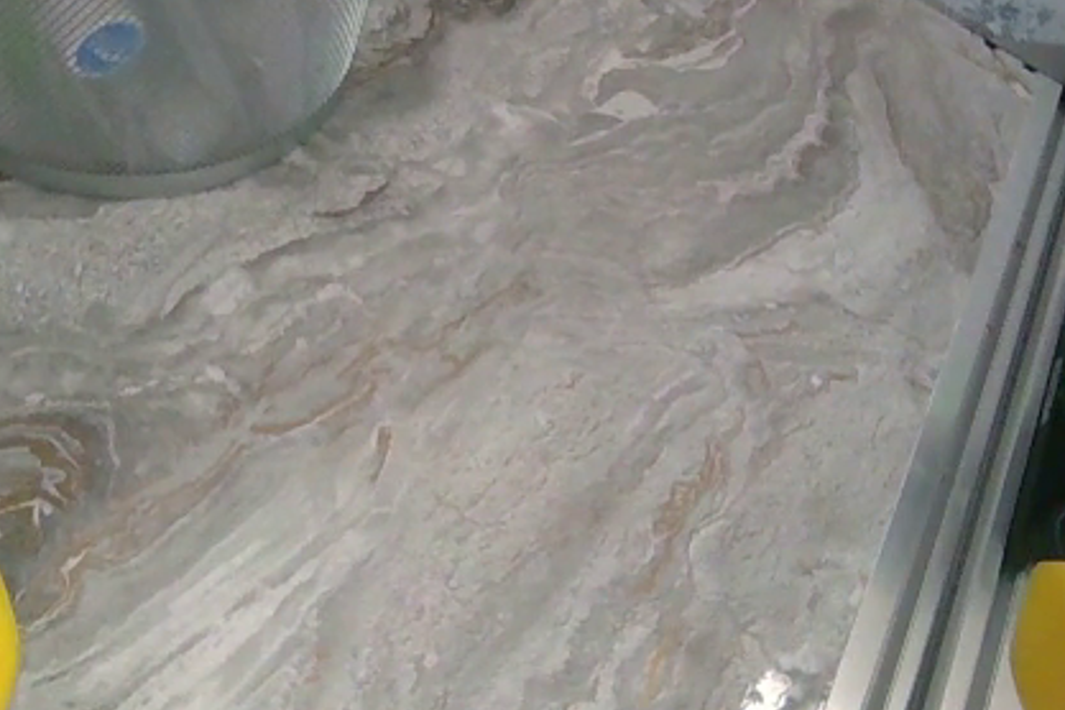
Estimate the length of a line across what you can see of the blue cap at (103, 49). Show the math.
True span ≈ 2.9 cm
Endpoints: (74, 68), (139, 27)
Span in the image = √((139 − 74)² + (68 − 27)²) = 77 px
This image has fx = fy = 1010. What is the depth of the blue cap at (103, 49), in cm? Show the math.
Distance = focal length × true span / span in the image = 1010 × 2.9 / 77 = 38.0 cm
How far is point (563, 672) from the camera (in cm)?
36.3
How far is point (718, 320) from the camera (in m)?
0.47
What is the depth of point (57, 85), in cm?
36.9
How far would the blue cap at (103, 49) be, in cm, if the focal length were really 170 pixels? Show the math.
Distance = focal length × true span / span in the image = 170 × 2.9 / 77 = 6.4 cm
